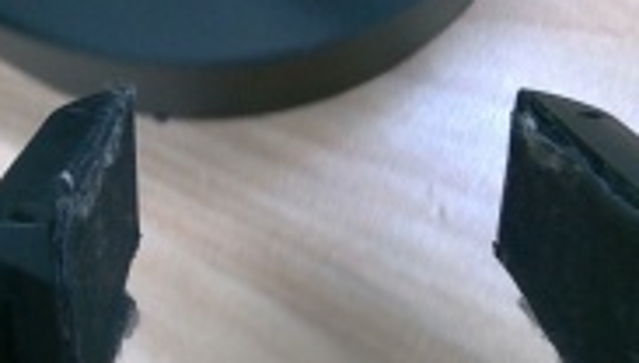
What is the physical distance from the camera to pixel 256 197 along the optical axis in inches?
5.97

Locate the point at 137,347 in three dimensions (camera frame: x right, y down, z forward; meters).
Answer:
(-0.034, 0.031, 0.144)

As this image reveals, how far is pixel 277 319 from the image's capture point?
14.6 cm

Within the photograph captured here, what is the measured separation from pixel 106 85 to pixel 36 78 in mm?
22

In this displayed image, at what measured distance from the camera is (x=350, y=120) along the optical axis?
0.513ft

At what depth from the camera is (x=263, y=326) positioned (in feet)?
0.477

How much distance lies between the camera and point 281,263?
0.487 ft

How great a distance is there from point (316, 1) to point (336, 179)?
39 millimetres

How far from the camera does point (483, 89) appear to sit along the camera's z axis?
15.9 cm

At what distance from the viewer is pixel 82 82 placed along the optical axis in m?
0.144

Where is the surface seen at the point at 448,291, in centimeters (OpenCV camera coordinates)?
(2.4, 2.1, 14.8)

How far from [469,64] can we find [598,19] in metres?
0.030

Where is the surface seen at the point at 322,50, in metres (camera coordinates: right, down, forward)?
(0.000, -0.023, 0.130)

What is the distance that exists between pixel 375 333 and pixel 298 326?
1.4cm

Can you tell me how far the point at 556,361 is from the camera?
0.146 meters

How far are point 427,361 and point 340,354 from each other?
0.016m

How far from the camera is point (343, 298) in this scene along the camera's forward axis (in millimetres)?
147
